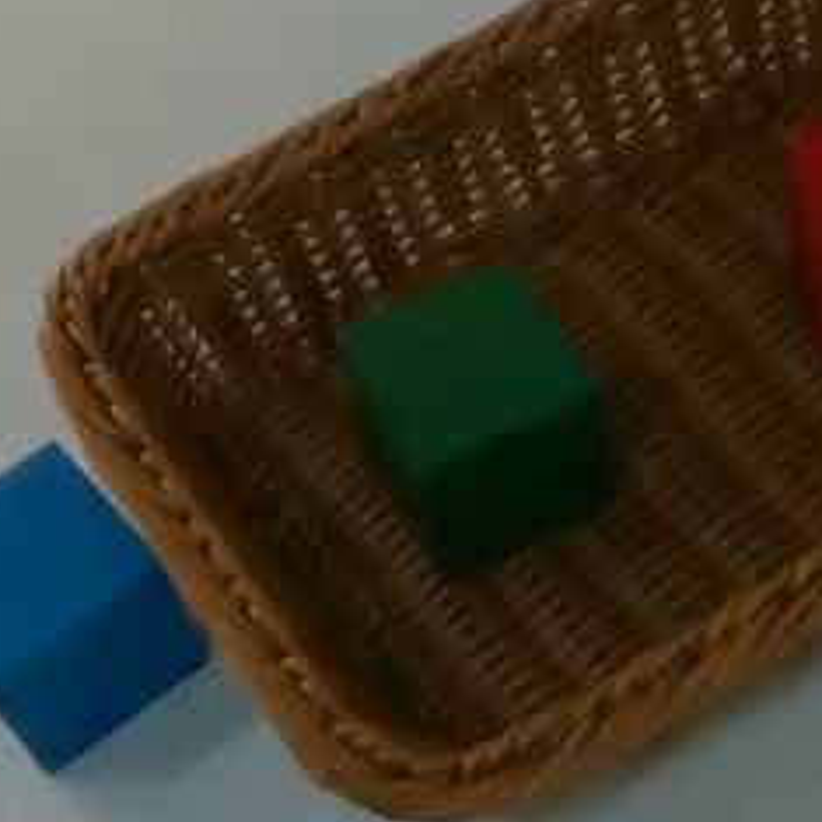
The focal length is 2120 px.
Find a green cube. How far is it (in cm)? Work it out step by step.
Position in the image: (480, 400)
Endpoints: (426, 294), (546, 535)
Apparent size = √((546 - 426)² + (535 - 294)²) = 269 px
Physical size ≈ 6.7 cm
Depth = focal length · physical size / apparent size = 2120 · 6.7 / 269 = 52.8 cm
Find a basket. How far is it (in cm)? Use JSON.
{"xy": [596, 145], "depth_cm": 58.8}
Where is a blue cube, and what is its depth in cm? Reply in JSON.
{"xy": [50, 603], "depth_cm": 50.1}
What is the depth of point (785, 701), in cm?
52.9
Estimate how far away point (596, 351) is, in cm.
57.4
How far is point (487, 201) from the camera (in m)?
0.579
